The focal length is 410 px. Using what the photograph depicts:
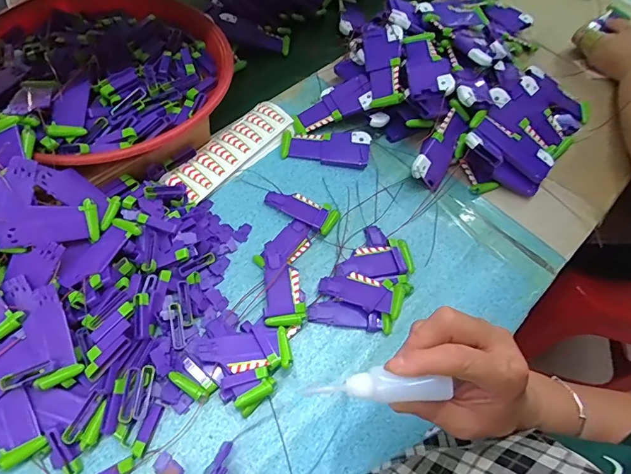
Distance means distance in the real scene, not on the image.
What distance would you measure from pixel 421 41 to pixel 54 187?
491mm

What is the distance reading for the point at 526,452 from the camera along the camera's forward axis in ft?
0.93

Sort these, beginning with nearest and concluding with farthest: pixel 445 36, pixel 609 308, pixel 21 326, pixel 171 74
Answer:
1. pixel 21 326
2. pixel 171 74
3. pixel 445 36
4. pixel 609 308

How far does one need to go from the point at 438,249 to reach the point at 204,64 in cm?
38.3

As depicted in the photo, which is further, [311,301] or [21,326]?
[311,301]

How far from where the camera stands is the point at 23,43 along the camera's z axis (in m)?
0.49

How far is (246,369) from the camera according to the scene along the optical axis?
0.39m

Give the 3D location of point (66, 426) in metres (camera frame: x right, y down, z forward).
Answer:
(-0.222, 0.169, 0.346)

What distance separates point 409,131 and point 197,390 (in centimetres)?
42.3

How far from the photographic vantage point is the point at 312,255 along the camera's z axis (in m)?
0.49

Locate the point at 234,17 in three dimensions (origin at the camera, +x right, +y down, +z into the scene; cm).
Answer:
(-13.4, -35.9, 66.3)

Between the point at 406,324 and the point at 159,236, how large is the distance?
0.938 ft

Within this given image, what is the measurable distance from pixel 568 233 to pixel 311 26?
52.6 centimetres

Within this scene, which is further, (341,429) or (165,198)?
(165,198)

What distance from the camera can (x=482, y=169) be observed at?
1.846ft

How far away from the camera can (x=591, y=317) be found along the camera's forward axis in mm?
861

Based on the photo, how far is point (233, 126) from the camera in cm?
55.2

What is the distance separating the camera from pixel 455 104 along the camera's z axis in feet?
1.84

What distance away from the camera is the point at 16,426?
0.34 m

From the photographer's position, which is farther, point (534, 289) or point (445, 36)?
point (445, 36)

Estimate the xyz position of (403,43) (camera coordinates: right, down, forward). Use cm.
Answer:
(11.9, -26.5, 57.7)

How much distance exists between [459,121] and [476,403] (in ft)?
1.33

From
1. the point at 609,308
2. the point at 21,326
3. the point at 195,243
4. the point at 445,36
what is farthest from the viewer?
the point at 609,308
